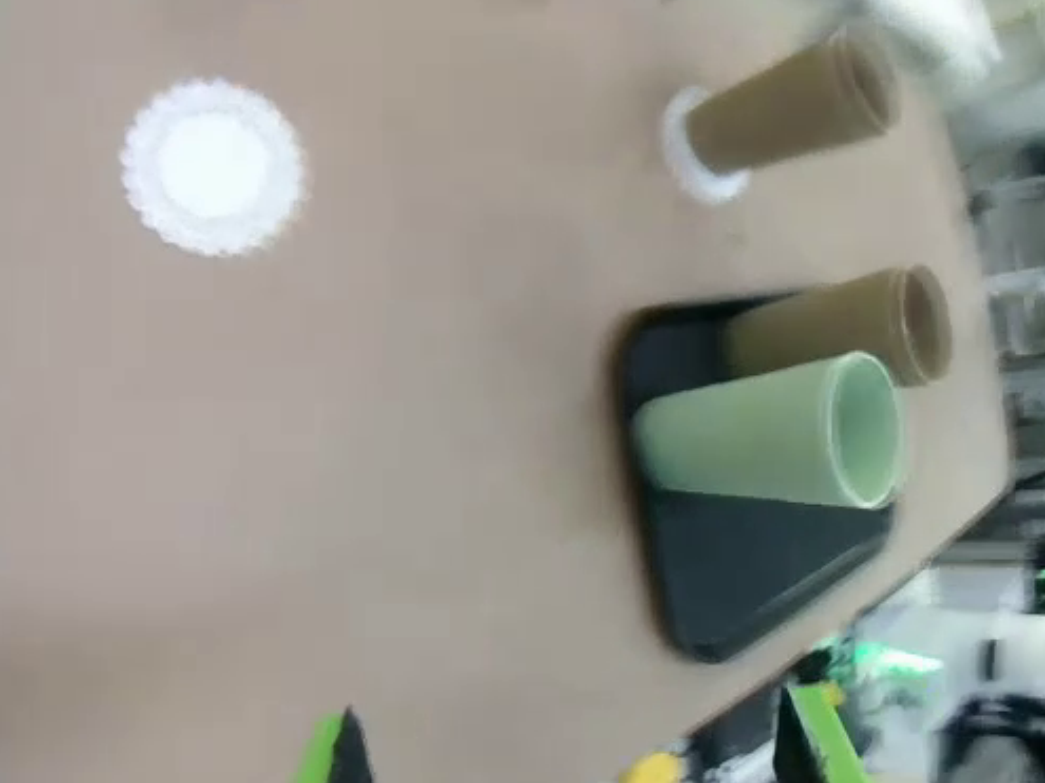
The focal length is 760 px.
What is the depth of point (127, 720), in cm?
31.3
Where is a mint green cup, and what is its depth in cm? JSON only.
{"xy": [761, 437], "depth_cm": 41.9}
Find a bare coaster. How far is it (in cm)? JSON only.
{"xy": [214, 165], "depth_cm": 35.1}
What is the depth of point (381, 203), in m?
0.410
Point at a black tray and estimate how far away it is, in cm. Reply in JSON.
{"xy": [720, 562], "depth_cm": 55.5}
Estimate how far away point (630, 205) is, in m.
0.529
